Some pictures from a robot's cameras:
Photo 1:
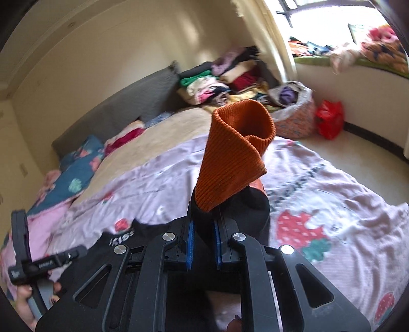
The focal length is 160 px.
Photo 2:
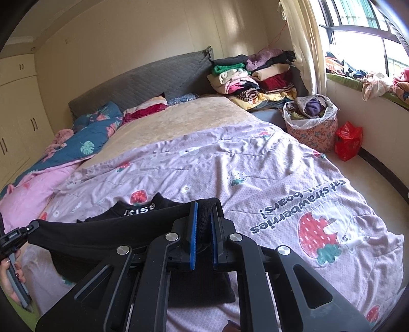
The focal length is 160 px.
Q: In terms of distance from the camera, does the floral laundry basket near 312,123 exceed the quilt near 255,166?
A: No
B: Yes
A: B
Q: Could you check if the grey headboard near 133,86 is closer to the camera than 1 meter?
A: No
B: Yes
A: A
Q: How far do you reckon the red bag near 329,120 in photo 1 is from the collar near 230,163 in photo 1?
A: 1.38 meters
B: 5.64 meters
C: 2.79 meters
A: A
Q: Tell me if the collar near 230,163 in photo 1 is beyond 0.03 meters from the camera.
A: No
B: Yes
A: B
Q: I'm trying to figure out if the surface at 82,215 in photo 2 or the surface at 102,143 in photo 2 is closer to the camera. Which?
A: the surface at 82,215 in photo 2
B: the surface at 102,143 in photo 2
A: A
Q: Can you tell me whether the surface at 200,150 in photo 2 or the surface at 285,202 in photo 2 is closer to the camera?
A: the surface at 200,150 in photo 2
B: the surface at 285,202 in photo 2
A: B
